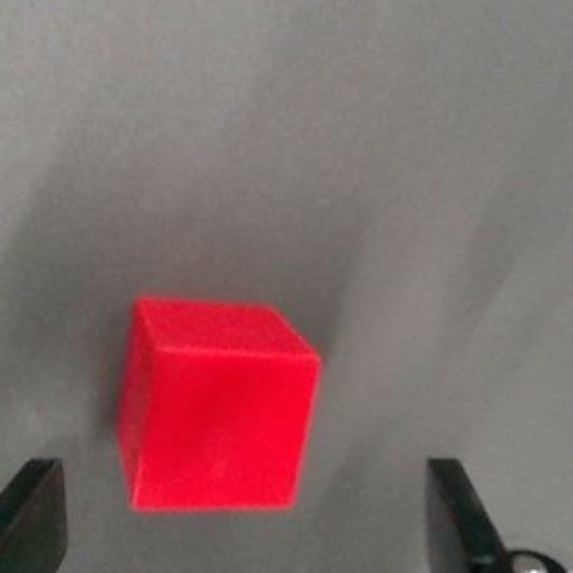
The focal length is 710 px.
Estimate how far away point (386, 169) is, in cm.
17.2
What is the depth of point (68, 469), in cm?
16.1
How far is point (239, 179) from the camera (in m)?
0.160
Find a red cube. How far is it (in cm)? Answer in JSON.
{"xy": [219, 404], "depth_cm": 13.1}
